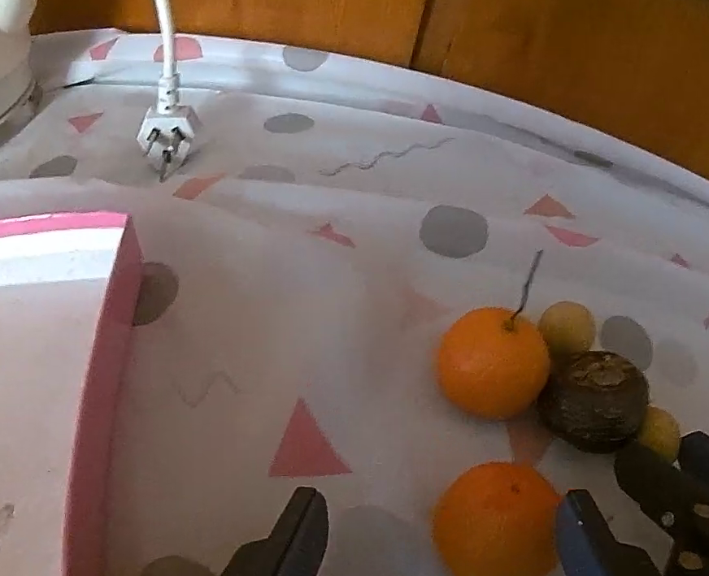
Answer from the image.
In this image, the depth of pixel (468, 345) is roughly sixteen centimetres.
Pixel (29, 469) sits thirteen centimetres from the camera.
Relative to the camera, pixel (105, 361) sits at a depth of fourteen centimetres.
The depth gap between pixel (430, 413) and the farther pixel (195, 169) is eight centimetres.
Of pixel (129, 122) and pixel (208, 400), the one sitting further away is pixel (129, 122).
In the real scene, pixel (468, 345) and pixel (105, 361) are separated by twelve centimetres, point to point.
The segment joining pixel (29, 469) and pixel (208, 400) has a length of seven centimetres.
